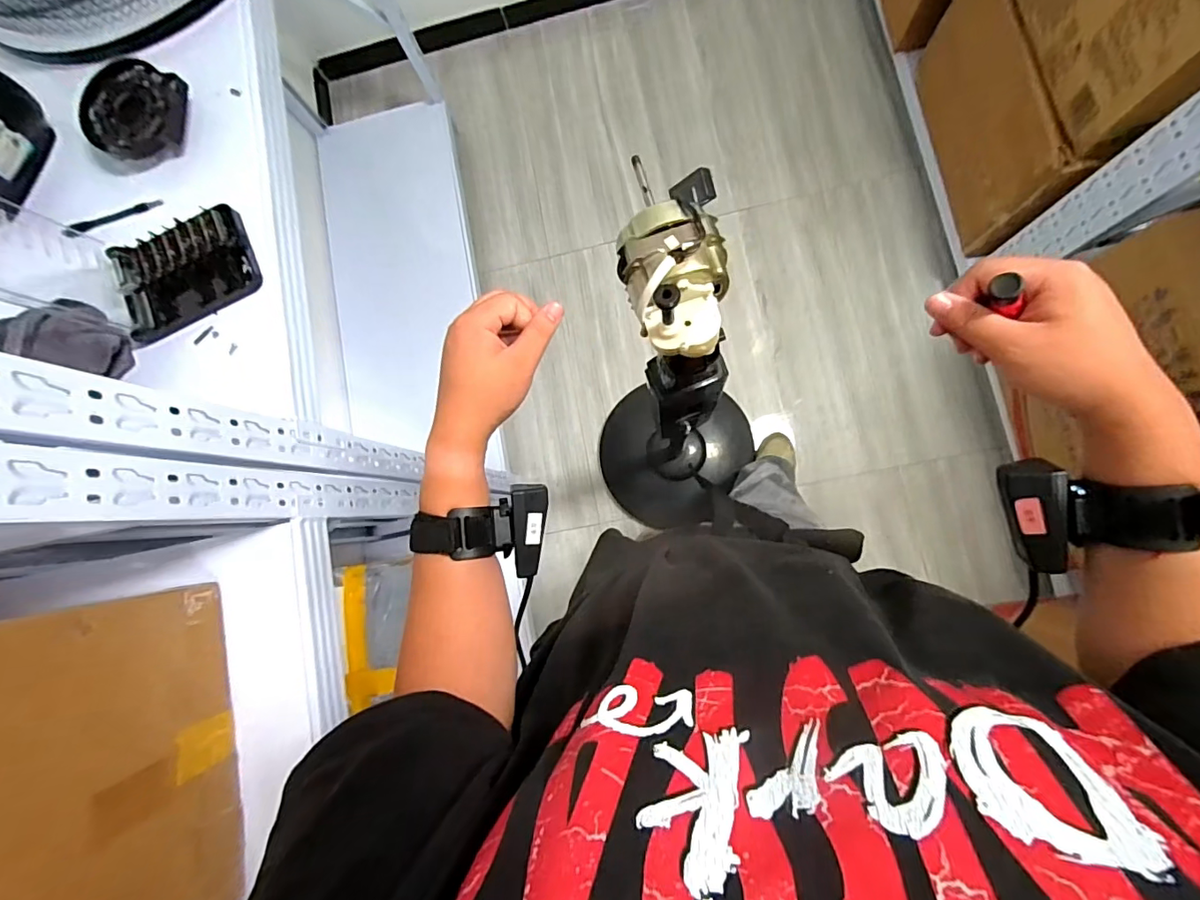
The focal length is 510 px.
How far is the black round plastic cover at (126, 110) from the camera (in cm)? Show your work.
Endpoints: (78, 110), (188, 110)
True size ≈ 13.6 cm
Size in pixels = 188 − 78 = 110 px
Depth = focal length × true size ÷ size in pixels = 510 × 13.6 ÷ 110 = 63.1 cm
